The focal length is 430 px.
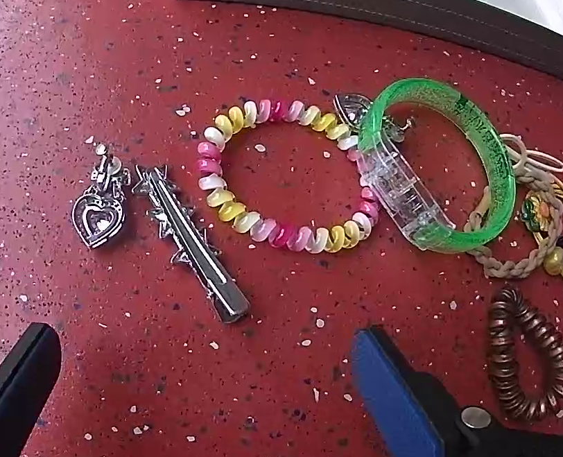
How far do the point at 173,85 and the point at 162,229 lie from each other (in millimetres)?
64

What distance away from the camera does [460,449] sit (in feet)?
0.231

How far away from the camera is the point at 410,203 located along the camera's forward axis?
0.491ft

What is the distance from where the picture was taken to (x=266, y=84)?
17.8cm

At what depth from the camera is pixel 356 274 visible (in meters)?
0.160

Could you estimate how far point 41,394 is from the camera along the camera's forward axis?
0.292 feet

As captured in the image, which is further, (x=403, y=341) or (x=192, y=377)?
(x=403, y=341)

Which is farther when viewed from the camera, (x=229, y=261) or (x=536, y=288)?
(x=536, y=288)

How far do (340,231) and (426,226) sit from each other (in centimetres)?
3.2

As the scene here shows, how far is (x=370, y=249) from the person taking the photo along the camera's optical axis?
16.4 centimetres

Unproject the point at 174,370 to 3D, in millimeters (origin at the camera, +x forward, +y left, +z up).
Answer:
(133, 34, -47)

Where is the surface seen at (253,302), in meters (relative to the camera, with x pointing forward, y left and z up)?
(0.148, 0.009, -0.026)

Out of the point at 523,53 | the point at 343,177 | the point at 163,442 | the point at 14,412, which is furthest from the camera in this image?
the point at 523,53

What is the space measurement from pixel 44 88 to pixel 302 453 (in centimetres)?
17.5

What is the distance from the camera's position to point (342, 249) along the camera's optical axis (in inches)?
6.36

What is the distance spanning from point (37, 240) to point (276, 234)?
0.281 ft

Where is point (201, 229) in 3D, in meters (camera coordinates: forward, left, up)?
(0.147, 0.028, -0.001)

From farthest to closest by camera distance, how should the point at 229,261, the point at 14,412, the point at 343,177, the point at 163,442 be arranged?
1. the point at 343,177
2. the point at 229,261
3. the point at 163,442
4. the point at 14,412

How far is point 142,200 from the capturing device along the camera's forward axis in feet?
0.485

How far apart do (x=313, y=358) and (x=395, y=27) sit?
16.8 centimetres

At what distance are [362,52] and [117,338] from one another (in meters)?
0.170

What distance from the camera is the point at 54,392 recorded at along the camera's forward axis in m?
0.120

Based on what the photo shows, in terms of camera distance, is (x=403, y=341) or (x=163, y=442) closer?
(x=163, y=442)
